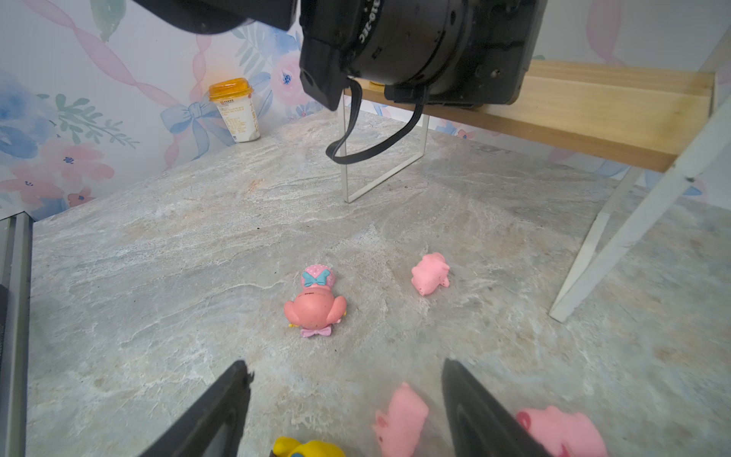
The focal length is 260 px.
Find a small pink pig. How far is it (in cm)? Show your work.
Position in the image: (397, 427)
Opposite edges: (375, 413), (421, 429)
Apparent span = √((421 − 375)² + (429 − 413)²) = 49 px
True span ≈ 3.2 cm
Depth = focal length × true span ÷ apparent span = 260 × 3.2 ÷ 49 = 17.0 cm
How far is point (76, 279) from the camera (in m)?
0.326
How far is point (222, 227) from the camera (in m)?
0.383
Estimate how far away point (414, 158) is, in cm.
48.5
